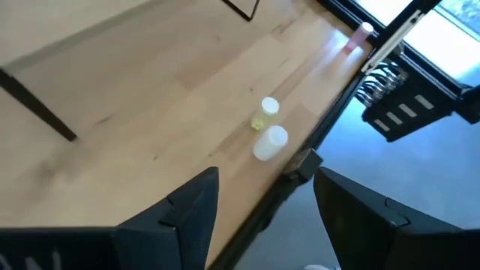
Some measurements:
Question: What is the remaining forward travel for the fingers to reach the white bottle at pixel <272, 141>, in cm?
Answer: 20.7 cm forward.

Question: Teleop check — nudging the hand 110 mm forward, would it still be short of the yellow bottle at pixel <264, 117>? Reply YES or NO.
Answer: YES

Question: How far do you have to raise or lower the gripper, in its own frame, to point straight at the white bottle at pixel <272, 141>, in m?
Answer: Shift 0.060 m down.

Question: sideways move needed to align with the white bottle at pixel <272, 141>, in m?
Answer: About 0.029 m right.

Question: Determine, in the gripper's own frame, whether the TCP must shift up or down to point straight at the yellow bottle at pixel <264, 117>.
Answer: Move the gripper down.

